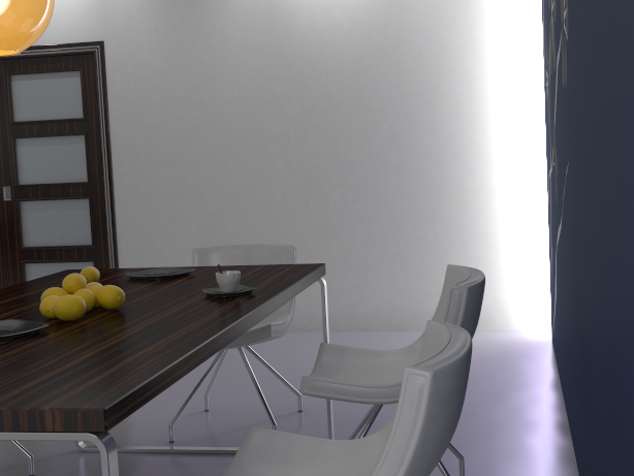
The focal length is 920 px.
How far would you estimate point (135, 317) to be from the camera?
2676mm

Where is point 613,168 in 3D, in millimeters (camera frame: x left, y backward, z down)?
(-606, -1847, -141)

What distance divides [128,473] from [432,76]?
11.0 ft

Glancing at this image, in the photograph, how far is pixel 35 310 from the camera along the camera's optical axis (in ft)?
9.53

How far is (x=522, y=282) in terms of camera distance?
5.94 m

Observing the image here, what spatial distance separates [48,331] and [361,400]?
100 centimetres

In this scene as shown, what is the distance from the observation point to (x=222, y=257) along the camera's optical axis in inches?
174

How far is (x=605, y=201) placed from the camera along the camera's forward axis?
204 cm

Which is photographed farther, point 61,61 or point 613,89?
point 61,61

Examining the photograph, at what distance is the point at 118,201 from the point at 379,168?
6.12 ft

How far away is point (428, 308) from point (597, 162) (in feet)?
12.9

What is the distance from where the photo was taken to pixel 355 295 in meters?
6.19

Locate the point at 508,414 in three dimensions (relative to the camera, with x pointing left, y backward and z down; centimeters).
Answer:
(-87, -416, 80)

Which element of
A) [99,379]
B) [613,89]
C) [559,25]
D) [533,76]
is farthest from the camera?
[533,76]

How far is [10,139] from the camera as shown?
662 centimetres

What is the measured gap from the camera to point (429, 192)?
6009 mm

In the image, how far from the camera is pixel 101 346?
90.1 inches

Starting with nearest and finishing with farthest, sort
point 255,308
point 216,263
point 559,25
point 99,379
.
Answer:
point 99,379 → point 255,308 → point 559,25 → point 216,263

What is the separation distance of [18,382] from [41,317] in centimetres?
83

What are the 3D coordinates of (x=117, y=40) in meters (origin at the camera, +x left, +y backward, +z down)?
(1.38, -6.35, -1.36)

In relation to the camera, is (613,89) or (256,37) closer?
(613,89)

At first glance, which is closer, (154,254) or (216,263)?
(216,263)

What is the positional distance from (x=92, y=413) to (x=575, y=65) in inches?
72.9
